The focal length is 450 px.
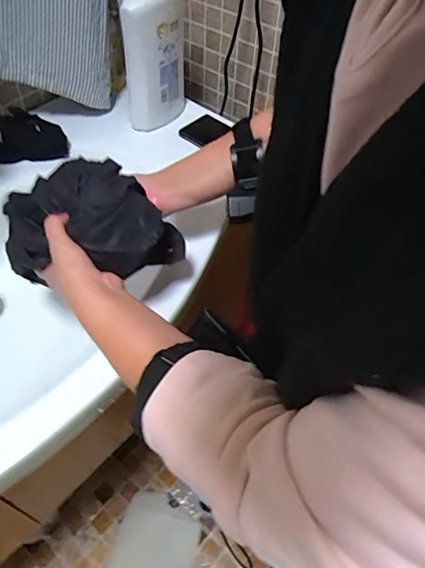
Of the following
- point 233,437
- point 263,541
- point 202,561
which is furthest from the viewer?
point 202,561

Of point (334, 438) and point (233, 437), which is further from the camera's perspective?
point (233, 437)

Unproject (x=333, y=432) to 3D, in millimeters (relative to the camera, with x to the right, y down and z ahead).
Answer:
(51, 63, 199)

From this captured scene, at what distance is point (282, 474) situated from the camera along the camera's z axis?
228 millimetres

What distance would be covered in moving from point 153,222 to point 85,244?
75mm

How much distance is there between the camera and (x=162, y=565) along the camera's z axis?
1186 millimetres

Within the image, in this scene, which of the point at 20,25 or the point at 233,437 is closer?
the point at 233,437

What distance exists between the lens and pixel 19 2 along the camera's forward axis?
0.644 metres

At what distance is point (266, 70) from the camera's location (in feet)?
2.721

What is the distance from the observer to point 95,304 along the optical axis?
1.274 feet

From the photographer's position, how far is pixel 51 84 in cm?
73.6

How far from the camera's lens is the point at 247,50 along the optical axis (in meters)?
0.849

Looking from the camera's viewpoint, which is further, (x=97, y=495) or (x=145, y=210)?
(x=97, y=495)

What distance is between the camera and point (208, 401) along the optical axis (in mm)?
302

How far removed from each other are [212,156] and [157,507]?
1071 mm

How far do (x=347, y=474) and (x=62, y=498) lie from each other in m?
0.920

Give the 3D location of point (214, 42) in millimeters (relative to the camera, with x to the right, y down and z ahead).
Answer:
(4, -502, 910)

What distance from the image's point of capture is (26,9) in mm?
656

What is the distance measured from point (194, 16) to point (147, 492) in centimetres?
120.3

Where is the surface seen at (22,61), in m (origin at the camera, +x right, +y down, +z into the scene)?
(-0.313, -0.367, 0.701)

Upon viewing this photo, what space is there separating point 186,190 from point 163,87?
0.309 meters

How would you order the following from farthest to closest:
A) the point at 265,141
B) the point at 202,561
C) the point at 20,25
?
the point at 202,561, the point at 20,25, the point at 265,141

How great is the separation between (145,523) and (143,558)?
0.260ft
